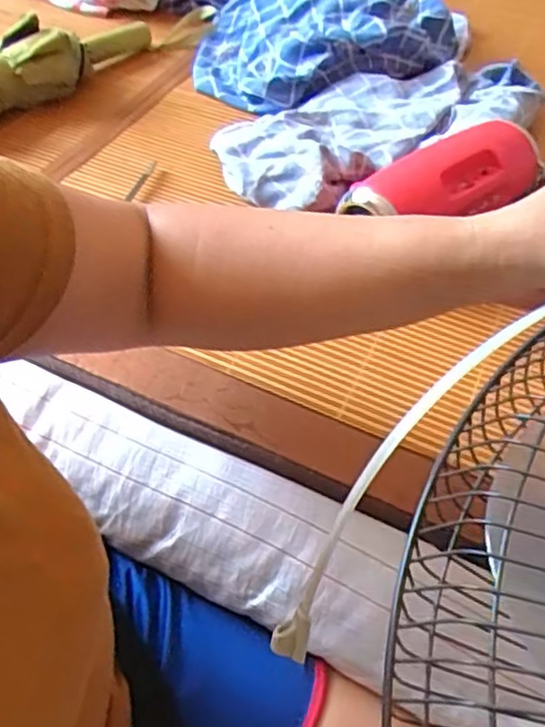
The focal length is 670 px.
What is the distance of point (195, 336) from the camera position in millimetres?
406

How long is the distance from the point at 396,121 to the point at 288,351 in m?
0.320

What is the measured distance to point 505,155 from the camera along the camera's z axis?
0.573 m

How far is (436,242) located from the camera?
13.43 inches

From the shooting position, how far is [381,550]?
1.474 feet

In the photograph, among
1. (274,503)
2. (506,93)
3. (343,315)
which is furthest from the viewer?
(506,93)

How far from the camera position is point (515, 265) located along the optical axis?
1.079 ft

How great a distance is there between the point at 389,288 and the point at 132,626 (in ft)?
1.007

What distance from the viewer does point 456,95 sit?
69.4 centimetres

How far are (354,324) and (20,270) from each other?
18.2 cm

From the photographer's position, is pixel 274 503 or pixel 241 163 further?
pixel 241 163

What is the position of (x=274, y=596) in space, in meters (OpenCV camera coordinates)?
(0.001, 0.160, 0.475)

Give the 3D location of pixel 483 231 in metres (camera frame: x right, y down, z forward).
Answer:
(0.104, -0.066, 0.334)

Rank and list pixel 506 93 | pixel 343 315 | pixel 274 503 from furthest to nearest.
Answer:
pixel 506 93
pixel 274 503
pixel 343 315

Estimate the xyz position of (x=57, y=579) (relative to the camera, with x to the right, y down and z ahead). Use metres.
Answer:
(-0.089, 0.088, 0.279)

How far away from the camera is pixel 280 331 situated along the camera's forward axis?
38.8cm

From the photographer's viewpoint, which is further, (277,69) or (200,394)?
(277,69)

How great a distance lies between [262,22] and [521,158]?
0.416m

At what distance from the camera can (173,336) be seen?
409 millimetres

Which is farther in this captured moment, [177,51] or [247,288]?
[177,51]

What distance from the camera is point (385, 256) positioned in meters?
0.351

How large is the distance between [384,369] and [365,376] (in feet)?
0.047

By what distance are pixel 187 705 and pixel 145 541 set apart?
4.95 inches
